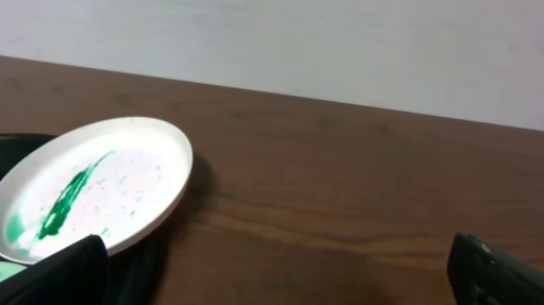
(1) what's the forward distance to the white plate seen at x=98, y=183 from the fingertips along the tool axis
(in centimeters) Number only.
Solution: 21.2
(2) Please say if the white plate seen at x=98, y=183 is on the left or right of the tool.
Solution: left
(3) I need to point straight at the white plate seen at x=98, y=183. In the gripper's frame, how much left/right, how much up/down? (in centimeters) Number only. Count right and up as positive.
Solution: [-16.9, -10.8]
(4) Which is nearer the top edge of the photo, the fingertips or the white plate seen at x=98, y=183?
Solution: the white plate seen at x=98, y=183
